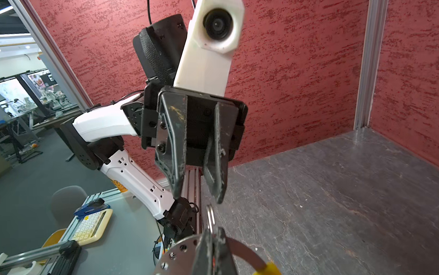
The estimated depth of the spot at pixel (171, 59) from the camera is 216 mm.
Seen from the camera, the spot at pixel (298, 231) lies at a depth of 496 mm.
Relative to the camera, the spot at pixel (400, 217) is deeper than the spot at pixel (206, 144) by 285 mm.
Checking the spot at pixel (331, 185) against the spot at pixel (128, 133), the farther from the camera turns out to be the spot at pixel (331, 185).
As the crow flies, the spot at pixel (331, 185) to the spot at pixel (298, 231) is 188 mm.
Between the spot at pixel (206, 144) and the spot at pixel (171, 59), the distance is 112 mm.
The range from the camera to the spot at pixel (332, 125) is 800 mm.
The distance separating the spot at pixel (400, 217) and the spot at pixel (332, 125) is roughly 409 mm.
